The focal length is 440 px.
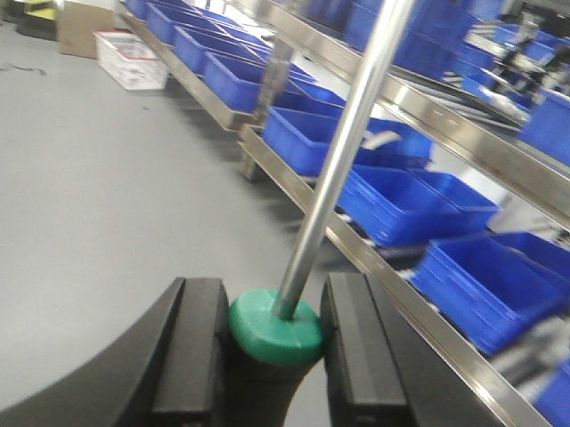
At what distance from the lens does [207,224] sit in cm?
199.1

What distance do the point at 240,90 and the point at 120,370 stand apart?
218.6 centimetres

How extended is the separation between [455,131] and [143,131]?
1.827m

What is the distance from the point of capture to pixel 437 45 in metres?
1.967

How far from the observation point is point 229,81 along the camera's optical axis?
7.276 feet

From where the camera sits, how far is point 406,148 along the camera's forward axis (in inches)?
85.64

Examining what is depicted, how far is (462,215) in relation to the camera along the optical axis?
183.7cm

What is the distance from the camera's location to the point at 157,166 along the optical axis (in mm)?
2277

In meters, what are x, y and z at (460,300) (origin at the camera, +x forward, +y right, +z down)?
(1.339, 0.560, 0.320)

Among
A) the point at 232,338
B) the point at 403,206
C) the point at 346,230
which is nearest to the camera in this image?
the point at 232,338

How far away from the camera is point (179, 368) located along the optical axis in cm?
8.4

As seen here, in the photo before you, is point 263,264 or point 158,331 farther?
point 263,264

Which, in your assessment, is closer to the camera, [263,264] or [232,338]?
[232,338]

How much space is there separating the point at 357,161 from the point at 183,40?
1.304m

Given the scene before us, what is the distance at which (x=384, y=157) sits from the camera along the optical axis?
2101 mm

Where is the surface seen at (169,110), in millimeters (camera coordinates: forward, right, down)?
(2873, -684, -543)

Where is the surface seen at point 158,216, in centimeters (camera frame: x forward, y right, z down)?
(194.1, -51.3, 9.9)

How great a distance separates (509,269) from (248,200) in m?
1.198

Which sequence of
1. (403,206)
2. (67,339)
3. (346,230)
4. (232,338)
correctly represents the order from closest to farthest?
(232,338) < (67,339) < (346,230) < (403,206)

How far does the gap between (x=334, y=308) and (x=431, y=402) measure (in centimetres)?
3.4

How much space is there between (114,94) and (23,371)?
1997 mm

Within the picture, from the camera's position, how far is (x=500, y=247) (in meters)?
1.639
